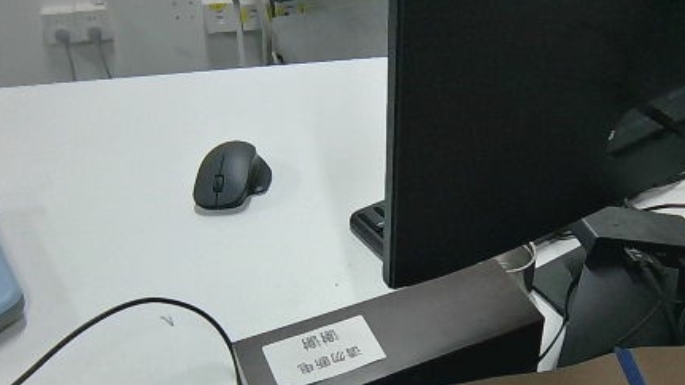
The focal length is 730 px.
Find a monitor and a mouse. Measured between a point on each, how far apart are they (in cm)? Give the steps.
Monitor: pixel (557, 16), depth ≈ 41.2 cm
Mouse: pixel (232, 172), depth ≈ 77.8 cm
Difference across the image ≈ 29.3 cm
Depth difference = 77.8 - 41.2 = 36.6 cm
Straight-line distance = √(difference across the image² + depth difference²) = √(29.3² + 36.6²) = 46.9 cm
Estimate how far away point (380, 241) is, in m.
0.722
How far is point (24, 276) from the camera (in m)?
0.695
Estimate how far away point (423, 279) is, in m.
0.501
